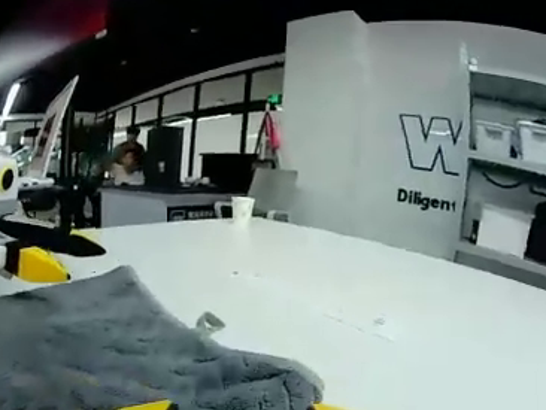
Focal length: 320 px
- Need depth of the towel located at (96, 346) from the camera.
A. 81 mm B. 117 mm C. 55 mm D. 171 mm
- D
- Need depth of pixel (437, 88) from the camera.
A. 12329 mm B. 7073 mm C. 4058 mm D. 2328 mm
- D
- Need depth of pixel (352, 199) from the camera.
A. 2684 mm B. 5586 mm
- A
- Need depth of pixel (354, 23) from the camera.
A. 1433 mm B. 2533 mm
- B
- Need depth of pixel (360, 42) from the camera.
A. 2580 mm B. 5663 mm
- A
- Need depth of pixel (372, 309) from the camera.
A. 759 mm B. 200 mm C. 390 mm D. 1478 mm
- C
